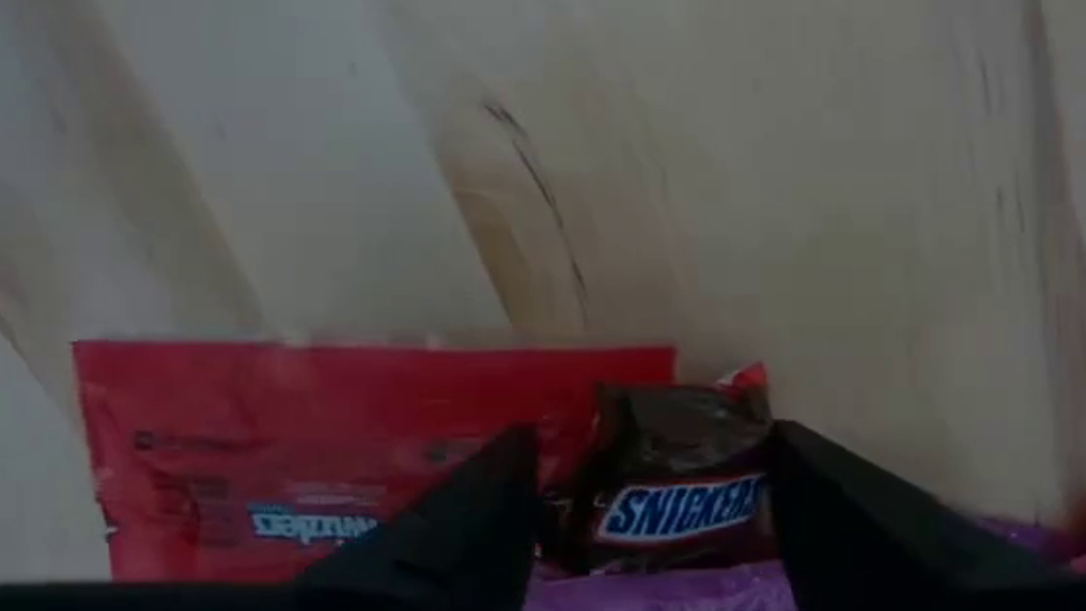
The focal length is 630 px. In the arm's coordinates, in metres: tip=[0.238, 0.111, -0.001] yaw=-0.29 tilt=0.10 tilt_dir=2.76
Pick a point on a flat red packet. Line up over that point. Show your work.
Flat red packet: at (342, 468)
Where the gripper would land: (640, 445)
Offset right in the image ≈ -0.058 m
Offset up in the image ≈ -0.012 m
Image right, in the arm's axes = (cos(yaw), sin(yaw)) = (cos(-0.29), sin(-0.29)) = (0.958, -0.286)
Image up, in the arm's axes = (-sin(yaw), cos(yaw)) = (0.286, 0.958)
Move = offset right × image right + offset up × image up = -0.058 × (0.958, -0.286) + (-0.012) × (0.286, 0.958) = (-0.059, 0.005) m
Target = tip + move = (0.238, 0.111) + (-0.059, 0.005) = (0.179, 0.116) m
Distance to move = √((-0.059)² + 0.005²) = 0.059 m
Lined up to begin with (within 0.02 m)? 0.059 ≥ 0.02, so no
